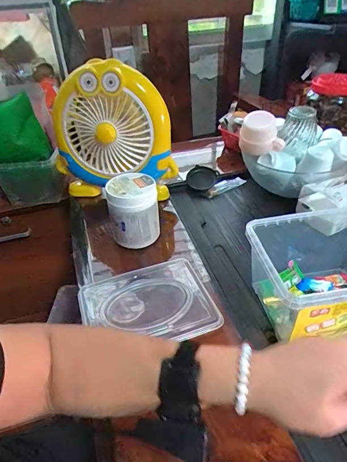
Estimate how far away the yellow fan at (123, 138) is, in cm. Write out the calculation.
Opposite edges: (96, 58), (96, 196)
Actual size ≈ 28.6 cm
Apparent size = 196 − 58 = 138 px
Focal length ≈ 340 px
Distance from the camera = focal length × actual size / apparent size = 340 × 28.6 / 138 = 70.5 cm
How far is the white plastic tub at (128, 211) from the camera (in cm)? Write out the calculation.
Opposite edges: (131, 172), (131, 249)
Actual size ≈ 13.8 cm
Apparent size = 249 − 172 = 77 px
Distance from the camera = focal length × actual size / apparent size = 340 × 13.8 / 77 = 60.9 cm
